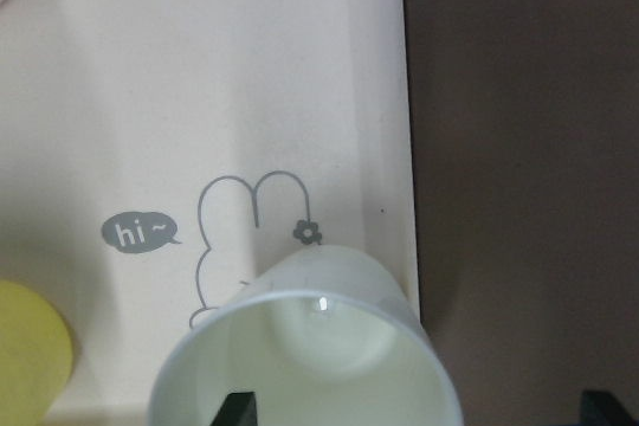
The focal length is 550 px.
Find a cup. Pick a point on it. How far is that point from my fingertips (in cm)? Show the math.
Where the fingertips would meet: pixel (424, 405), depth ≈ 16.0 cm
Cup: pixel (322, 336), depth ≈ 21.7 cm
Forward = object depth − fingertip depth = 21.7 − 16.0 = 5.7 cm
Right of the fingertips ≈ -3.6 cm
Down from the fingertips ≈ -0.7 cm
Distance = √(forward² + right² + down²) = √(5.7² + (-3.6)² + (-0.7)²) = 6.8 cm
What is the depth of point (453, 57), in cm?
19.8
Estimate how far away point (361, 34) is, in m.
0.194
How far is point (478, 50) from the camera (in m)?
0.198
